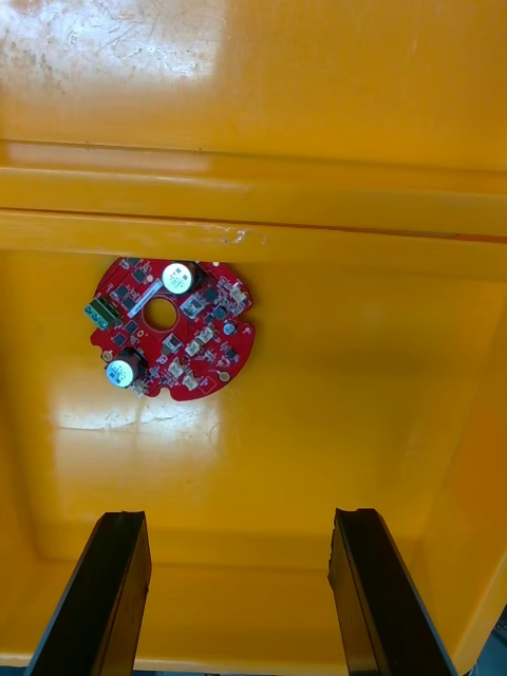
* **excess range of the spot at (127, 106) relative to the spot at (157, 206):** 4.4 centimetres.
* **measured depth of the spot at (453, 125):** 19.6 centimetres.
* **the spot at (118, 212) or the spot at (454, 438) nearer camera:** The spot at (118, 212).
